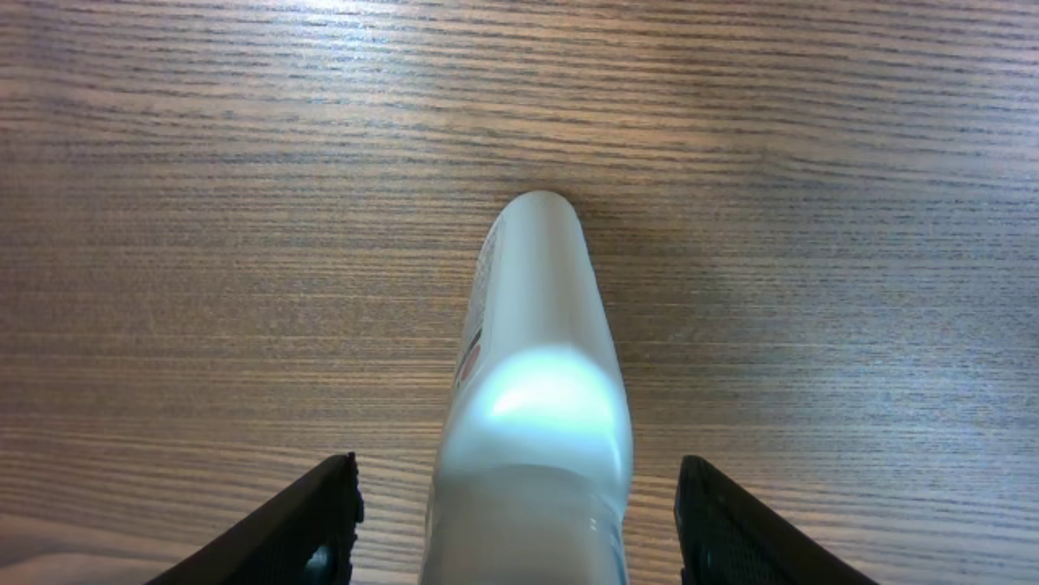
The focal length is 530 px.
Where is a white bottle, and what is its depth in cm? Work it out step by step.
Pixel: (531, 478)
Endpoints: (455, 386), (623, 396)
Apparent size = √((623 - 455)² + (396 - 386)²) = 168 px
Real size ≈ 2.7 cm
Distance = focal length · real size / apparent size = 530 · 2.7 / 168 = 8.5 cm
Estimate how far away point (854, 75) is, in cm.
14.0
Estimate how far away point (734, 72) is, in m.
0.141
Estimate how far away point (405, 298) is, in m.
0.177
